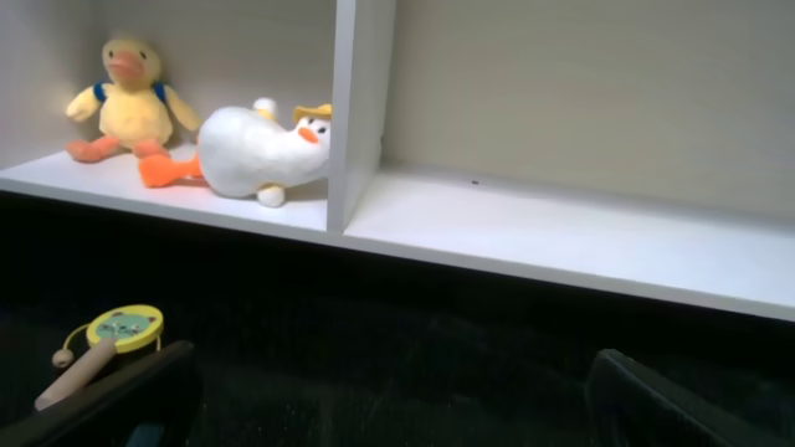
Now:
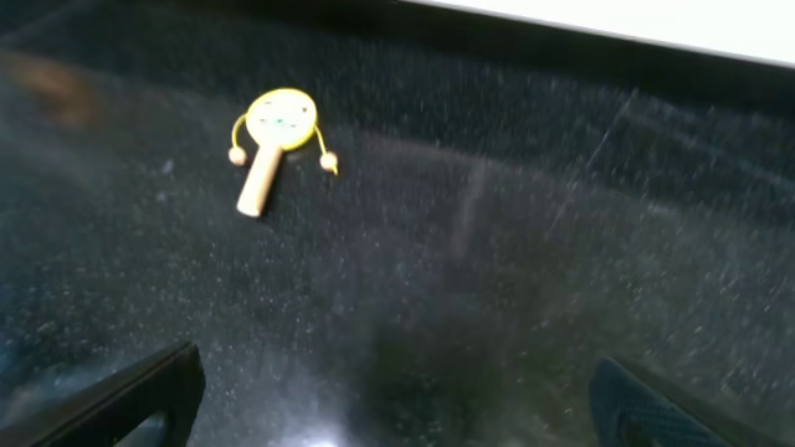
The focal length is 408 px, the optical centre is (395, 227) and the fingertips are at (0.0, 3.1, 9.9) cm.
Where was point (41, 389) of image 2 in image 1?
out of view
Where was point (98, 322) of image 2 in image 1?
out of view
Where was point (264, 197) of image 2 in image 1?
[75, 386]
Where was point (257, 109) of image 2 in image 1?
[104, 319]
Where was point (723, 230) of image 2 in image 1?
[518, 417]
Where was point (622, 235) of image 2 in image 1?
[432, 423]
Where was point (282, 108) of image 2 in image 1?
[129, 318]
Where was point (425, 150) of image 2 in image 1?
[256, 373]
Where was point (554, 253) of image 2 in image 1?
[369, 443]
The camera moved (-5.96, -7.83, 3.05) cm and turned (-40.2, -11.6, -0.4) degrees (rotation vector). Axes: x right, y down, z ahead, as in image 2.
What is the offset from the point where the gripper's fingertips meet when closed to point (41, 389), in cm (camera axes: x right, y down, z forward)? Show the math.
Same point in image 1: out of view, so can't triangulate
Estimated depth ≈ 23.8 cm
Right of the camera ≈ -20.8 cm
Down from the camera ≈ 9.5 cm
From the fingertips = (right, down, depth) - fingertips = (-20.8, 9.5, 23.8) - (0.0, 3.1, 9.9) = (-20.8, 6.4, 13.9) cm
Would the fingertips close on that exact spot? no
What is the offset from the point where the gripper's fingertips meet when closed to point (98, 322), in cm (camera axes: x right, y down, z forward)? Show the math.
Same point in image 1: out of view, so can't triangulate
Estimated depth ≈ 25.2 cm
Right of the camera ≈ -18.5 cm
Down from the camera ≈ 5.9 cm
From the fingertips = (right, down, depth) - fingertips = (-18.5, 5.9, 25.2) - (0.0, 3.1, 9.9) = (-18.5, 2.8, 15.3) cm
Would the fingertips close on that exact spot? no
